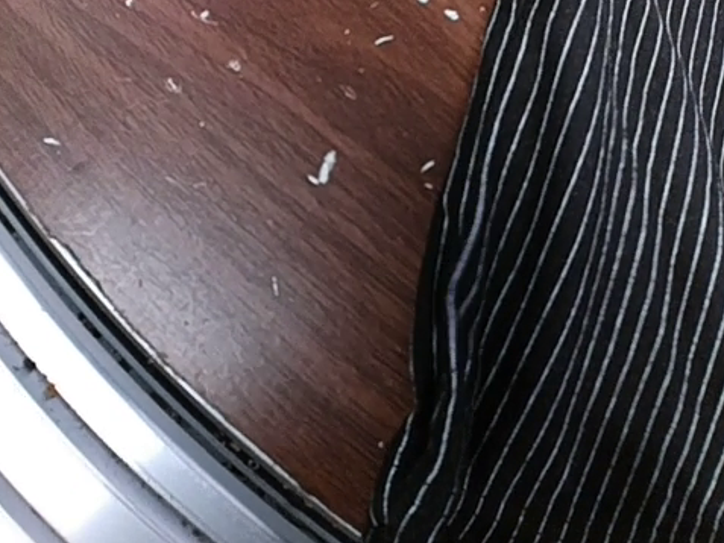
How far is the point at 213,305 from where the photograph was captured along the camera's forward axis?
103 millimetres

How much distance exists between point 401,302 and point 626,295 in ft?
0.172

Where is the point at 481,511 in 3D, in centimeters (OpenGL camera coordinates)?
(2.6, -5.3, -10.3)

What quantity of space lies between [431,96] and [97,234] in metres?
0.079

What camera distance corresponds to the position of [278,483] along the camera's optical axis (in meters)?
0.102

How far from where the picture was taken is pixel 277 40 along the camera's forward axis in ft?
0.353

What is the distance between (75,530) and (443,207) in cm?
11.2

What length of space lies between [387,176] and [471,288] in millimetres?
29

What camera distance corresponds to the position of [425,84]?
4.30 inches

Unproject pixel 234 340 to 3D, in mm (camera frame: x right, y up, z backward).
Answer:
(-26, -14, -103)

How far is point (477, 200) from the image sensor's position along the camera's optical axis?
10.8 centimetres

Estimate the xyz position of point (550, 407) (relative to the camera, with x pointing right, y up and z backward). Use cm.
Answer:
(4.1, -3.0, -10.6)

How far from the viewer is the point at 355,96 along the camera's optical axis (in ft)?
0.354

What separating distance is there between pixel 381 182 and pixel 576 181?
45 mm

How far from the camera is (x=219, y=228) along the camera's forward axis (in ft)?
0.342

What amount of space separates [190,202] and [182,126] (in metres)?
0.017

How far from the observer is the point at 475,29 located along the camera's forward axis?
0.364ft

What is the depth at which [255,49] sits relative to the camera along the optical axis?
10.7cm
